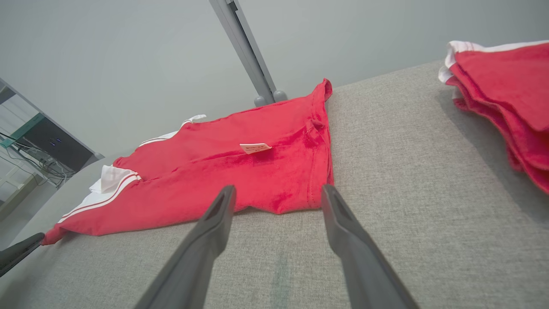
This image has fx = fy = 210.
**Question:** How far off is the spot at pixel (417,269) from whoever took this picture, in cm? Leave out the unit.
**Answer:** 12.0

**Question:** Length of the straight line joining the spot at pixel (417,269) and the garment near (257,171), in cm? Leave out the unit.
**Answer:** 15.3

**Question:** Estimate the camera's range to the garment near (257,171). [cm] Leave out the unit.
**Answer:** 22.1

